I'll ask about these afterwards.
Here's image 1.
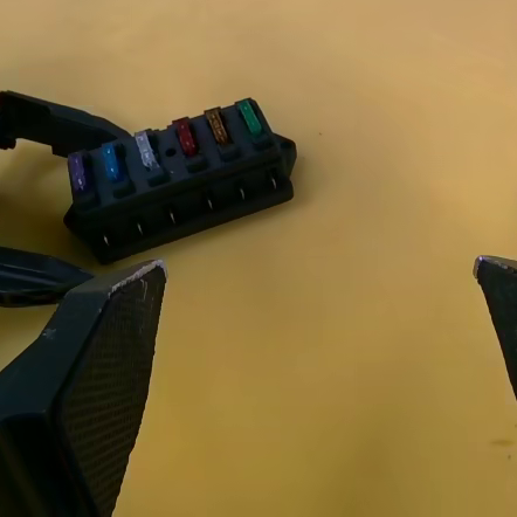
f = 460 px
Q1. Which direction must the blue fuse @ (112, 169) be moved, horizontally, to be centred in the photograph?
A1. right

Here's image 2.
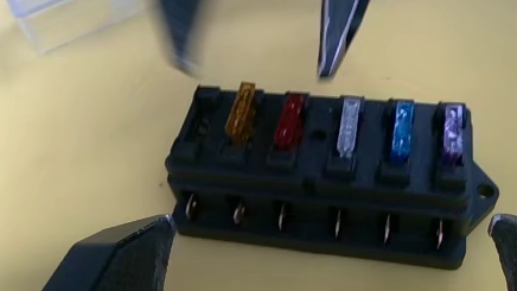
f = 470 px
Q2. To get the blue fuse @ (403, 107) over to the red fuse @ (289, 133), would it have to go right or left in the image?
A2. left

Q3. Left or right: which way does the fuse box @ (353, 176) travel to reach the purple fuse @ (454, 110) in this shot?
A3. right

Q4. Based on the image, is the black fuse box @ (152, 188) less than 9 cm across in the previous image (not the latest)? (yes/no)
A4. yes

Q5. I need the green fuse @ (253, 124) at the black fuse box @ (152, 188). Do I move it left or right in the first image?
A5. left

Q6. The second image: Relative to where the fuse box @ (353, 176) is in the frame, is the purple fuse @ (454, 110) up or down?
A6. up

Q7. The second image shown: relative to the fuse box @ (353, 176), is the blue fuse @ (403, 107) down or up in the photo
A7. up

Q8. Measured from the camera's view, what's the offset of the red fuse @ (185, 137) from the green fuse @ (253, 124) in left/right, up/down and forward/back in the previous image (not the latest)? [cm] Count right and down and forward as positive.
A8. (-3.0, 0.6, 0.0)

